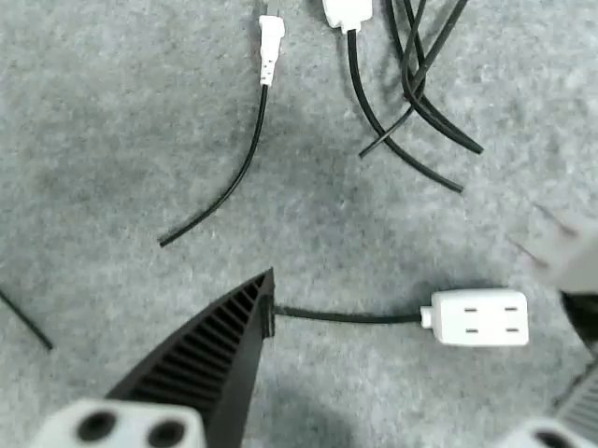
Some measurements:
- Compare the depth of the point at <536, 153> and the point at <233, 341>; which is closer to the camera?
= point at <233, 341>
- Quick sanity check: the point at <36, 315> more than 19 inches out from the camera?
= no
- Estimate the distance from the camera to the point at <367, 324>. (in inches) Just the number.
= 10.1
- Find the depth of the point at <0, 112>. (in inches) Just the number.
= 11.4
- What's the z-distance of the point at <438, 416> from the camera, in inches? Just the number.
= 10.0
